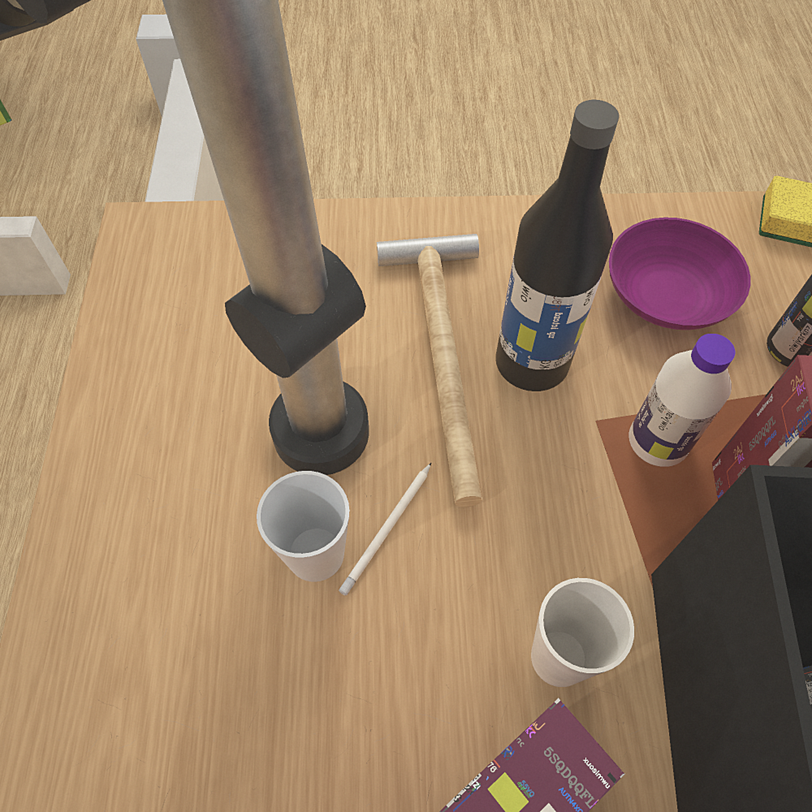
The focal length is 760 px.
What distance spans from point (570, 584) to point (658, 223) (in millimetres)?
452

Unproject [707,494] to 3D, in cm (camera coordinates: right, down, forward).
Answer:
(27.9, 8.1, 70.0)

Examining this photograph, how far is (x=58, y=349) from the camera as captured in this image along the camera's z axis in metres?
1.738

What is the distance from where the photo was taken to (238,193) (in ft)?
1.427

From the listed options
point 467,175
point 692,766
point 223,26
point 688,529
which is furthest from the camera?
point 467,175

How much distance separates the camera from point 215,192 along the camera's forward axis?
6.138 ft

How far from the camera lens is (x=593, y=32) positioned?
2334mm

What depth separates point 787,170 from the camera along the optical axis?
2030mm

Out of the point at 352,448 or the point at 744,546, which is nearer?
the point at 744,546

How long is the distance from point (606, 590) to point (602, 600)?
1.7 cm

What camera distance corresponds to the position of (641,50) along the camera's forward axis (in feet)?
7.506

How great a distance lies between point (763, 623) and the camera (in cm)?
44.3

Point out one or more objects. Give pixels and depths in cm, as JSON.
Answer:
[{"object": "pen", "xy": [384, 531], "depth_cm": 67.3}, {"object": "hammer", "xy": [443, 347], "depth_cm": 75.2}]

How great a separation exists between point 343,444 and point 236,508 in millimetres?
115

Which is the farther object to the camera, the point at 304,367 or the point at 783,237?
the point at 783,237

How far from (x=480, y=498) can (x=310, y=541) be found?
156 millimetres

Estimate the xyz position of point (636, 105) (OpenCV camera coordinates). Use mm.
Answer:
(657, -857, 2162)

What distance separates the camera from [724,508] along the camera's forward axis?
1.667ft
